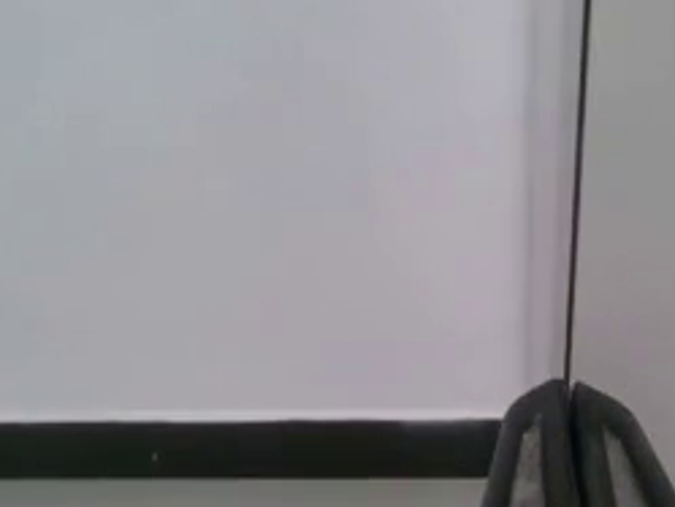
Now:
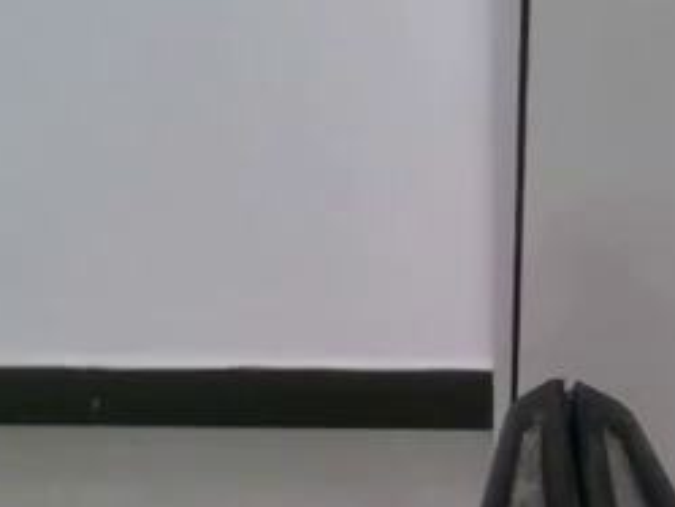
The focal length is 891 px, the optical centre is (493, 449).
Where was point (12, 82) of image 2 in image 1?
[105, 162]
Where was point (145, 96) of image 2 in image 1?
[221, 172]
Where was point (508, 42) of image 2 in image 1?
[563, 103]
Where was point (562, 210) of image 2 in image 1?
[606, 244]
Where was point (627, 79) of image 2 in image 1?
[661, 133]
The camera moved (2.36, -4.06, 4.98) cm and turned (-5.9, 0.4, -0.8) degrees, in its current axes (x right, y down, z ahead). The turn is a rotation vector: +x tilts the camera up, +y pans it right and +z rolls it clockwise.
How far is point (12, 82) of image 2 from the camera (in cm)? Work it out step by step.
In image 1: (105, 162)
Lens distortion: small
With the camera's turn undone = (105, 162) rotated by (5.9, -0.4, 0.8) degrees = (87, 50)
Shift in x = 87 - 12 = 75 px
Pixels from centre = 87 - 493 = -406 px
Depth = (focal length × move right - pixels from centre × move ahead) / shift = (891 × 2.36 - (-406) × 4.98) / 75 = (2102.76 - (-2021.88)) / 75 = 4124.64 / 75 = 55.0 cm
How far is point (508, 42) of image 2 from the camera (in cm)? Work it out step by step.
In image 1: (563, 103)
Lens distortion: small
With the camera's turn undone = (563, 103) rotated by (5.9, -0.4, 0.8) degrees = (566, -6)
Shift in x = 566 - 508 = 58 px
Pixels from centre = 566 - 493 = 73 px
Depth = (focal length × move right - pixels from centre × move ahead) / shift = (891 × 2.36 - 73 × 4.98) / 58 = (2102.76 - 363.54) / 58 = 1739.22 / 58 = 30.0 cm
